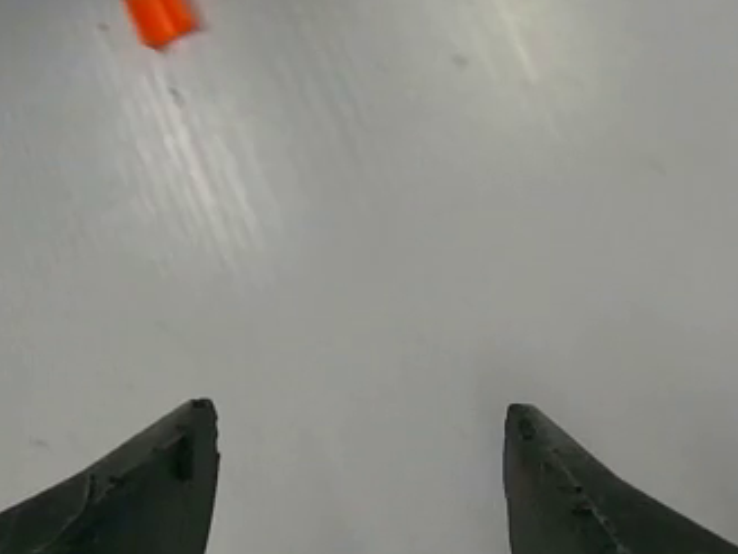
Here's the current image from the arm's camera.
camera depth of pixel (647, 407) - 26 cm.
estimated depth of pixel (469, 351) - 26 cm.
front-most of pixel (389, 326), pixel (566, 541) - Pixel (566, 541).
